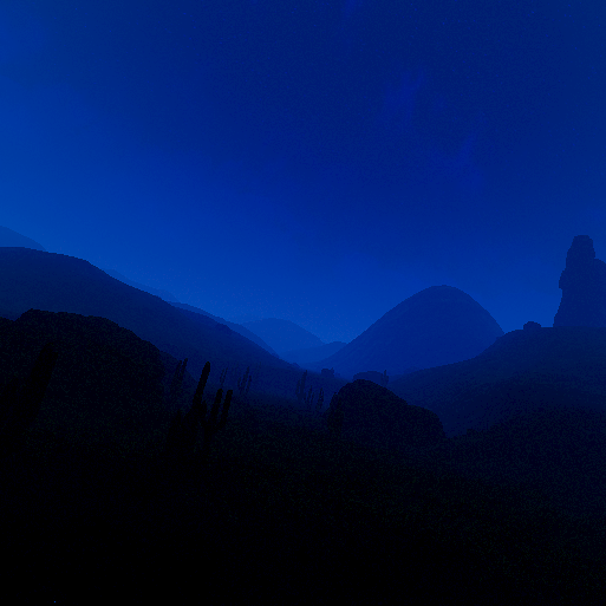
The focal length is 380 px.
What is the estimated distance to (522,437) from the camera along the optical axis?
31460 mm

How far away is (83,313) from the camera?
221 feet

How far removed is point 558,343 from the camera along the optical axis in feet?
221

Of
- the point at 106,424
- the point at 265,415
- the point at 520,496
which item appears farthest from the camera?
the point at 265,415

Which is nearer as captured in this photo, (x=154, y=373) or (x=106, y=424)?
(x=106, y=424)

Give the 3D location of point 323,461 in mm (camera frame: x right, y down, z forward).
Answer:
(1089, 8175, 19586)

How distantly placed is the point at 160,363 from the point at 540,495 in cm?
2612

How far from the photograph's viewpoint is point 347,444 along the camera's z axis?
2664 cm

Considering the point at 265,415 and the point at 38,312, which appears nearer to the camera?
the point at 38,312

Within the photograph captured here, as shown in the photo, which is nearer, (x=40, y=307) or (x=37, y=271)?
(x=40, y=307)

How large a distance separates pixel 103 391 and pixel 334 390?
60632 mm

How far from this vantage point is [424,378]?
78344 millimetres

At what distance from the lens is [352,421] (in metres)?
35.7

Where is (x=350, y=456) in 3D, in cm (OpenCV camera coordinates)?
(285, 907, 2230)

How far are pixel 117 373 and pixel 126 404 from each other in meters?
1.94

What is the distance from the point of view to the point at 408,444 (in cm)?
3311

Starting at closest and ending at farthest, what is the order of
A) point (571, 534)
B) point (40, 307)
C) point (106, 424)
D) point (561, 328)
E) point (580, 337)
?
1. point (571, 534)
2. point (106, 424)
3. point (40, 307)
4. point (580, 337)
5. point (561, 328)

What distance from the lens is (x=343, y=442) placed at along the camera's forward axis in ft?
89.5

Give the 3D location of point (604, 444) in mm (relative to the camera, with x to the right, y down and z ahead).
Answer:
(25174, 11819, 30111)

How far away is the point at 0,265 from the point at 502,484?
3469 inches

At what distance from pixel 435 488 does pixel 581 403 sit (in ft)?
106

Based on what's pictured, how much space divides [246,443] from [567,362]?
193ft

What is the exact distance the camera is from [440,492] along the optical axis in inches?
726
